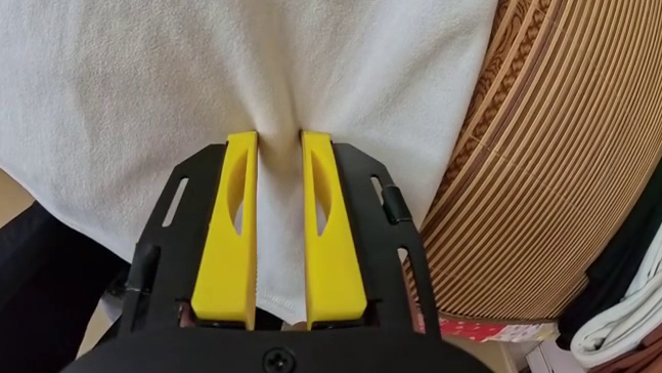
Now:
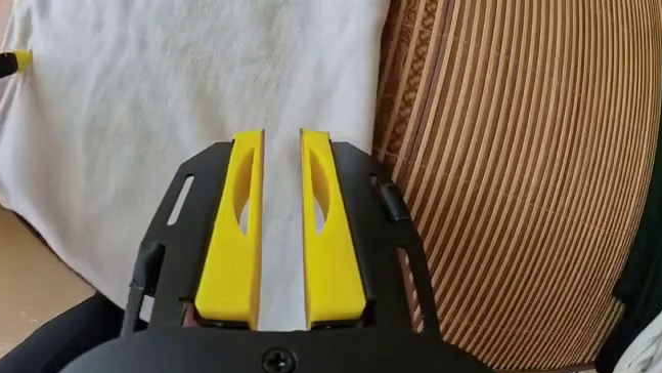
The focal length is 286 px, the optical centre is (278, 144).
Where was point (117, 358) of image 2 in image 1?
on the gripper
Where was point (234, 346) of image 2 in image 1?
on the gripper
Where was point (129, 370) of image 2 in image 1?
on the gripper
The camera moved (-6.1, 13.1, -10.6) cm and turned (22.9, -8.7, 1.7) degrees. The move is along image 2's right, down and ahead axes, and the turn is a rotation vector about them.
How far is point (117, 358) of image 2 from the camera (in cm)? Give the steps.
Match in image 1: it moves with the camera, so can't triangulate
Estimated depth ≈ 4.2 cm
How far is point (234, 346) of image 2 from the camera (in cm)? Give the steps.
Match in image 1: it moves with the camera, so can't triangulate
Estimated depth ≈ 4.7 cm
